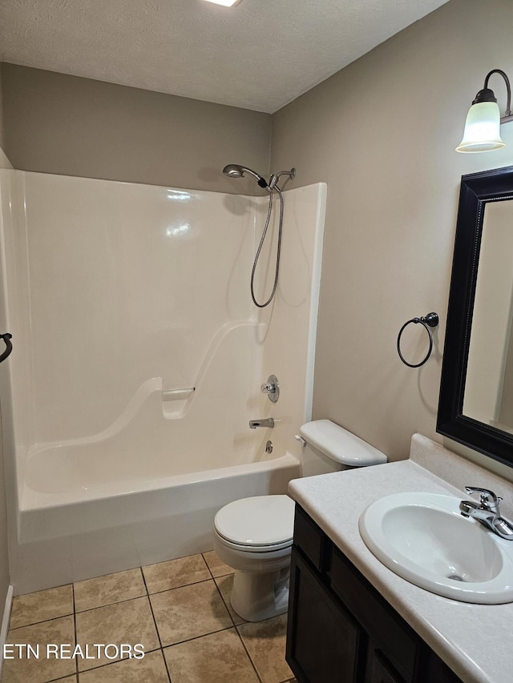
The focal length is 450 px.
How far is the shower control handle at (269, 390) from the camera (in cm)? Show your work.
Opposite edges: (273, 374), (273, 403)
True span ≈ 17.3 cm
Span in the image = 403 - 374 = 29 px
Depth = focal length * true span / span in the image = 450 * 17.3 / 29 = 268.4 cm
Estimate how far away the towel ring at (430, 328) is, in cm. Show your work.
Opposite edges: (428, 313), (416, 368)
True span ≈ 20.2 cm
Span in the image = sqrt((428 - 416)^2 + (368 - 313)^2) = 56 px
Depth = focal length * true span / span in the image = 450 * 20.2 / 56 = 162.3 cm
